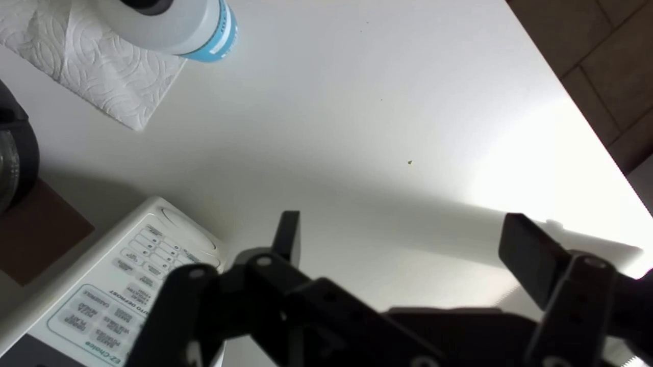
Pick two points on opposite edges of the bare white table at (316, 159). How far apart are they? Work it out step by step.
Actual size ≈ 64.9 cm
Edges: (41, 159), (611, 159)
Apparent size = 611 - 41 = 570 px
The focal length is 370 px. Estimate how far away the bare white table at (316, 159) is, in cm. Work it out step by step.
Distance from the camera = focal length · actual size / apparent size = 370 · 64.9 / 570 = 42.1 cm
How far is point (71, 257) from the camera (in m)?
0.41
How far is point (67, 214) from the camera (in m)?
0.40
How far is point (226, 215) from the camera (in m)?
0.43
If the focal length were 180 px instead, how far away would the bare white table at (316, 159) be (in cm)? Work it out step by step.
Distance from the camera = focal length · actual size / apparent size = 180 · 64.9 / 570 = 20.5 cm
